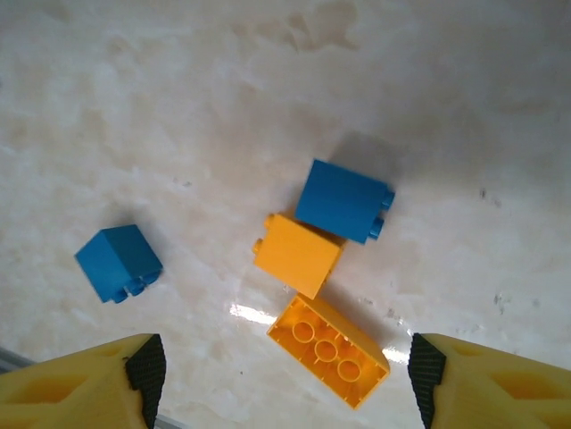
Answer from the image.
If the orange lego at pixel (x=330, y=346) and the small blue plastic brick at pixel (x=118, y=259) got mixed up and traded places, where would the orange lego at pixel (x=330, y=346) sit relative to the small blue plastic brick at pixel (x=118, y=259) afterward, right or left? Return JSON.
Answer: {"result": "left"}
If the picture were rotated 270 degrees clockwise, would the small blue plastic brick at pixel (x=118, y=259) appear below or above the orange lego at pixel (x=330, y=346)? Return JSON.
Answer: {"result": "below"}
